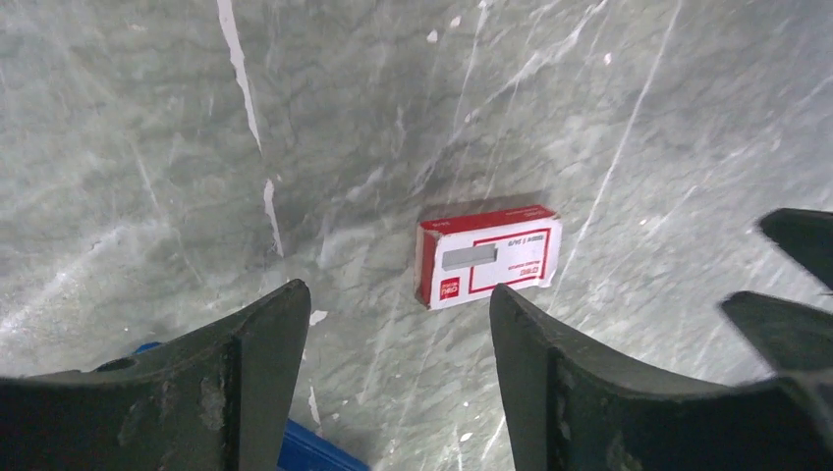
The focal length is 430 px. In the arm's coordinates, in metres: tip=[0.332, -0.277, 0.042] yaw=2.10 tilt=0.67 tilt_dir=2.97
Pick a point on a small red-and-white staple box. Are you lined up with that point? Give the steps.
Small red-and-white staple box: at (487, 249)
Going straight down, the gripper lands at: (362, 250)
Error right in the picture ≈ 0.052 m
Error up in the picture ≈ -0.003 m
Picture right, in the arm's axes = (cos(yaw), sin(yaw)) = (cos(2.10), sin(2.10)) = (-0.505, 0.863)
Picture up, in the arm's axes = (-sin(yaw), cos(yaw)) = (-0.863, -0.505)
Move = error right × picture right + error up × picture up = 0.052 × (-0.505, 0.863) + (-0.003) × (-0.863, -0.505) = (-0.024, 0.046) m
Target = tip + move = (0.332, -0.277) + (-0.024, 0.046) = (0.308, -0.231) m
Length of the move = √((-0.024)² + 0.046²) = 0.052 m
Lined up (within 0.02 m)? 0.052 ≥ 0.02, so no
